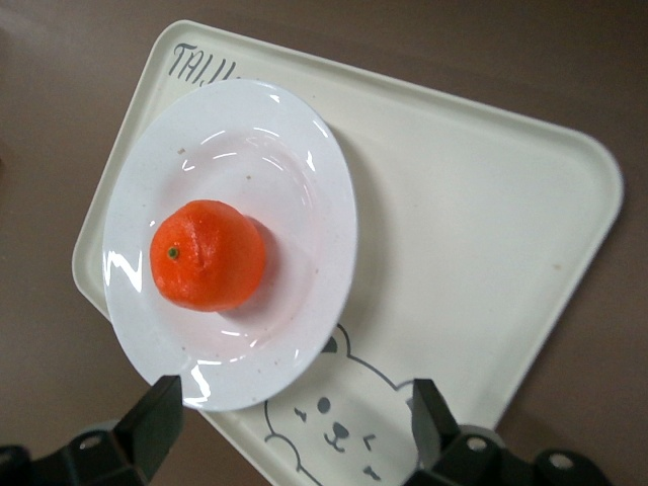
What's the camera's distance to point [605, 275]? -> 18.9 centimetres.
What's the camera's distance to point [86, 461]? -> 9.7 centimetres.
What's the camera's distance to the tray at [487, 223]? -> 21.5 centimetres.
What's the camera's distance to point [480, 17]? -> 23.0 centimetres.
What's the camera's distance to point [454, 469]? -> 9.4 centimetres.
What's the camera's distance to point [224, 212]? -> 24.2 centimetres.
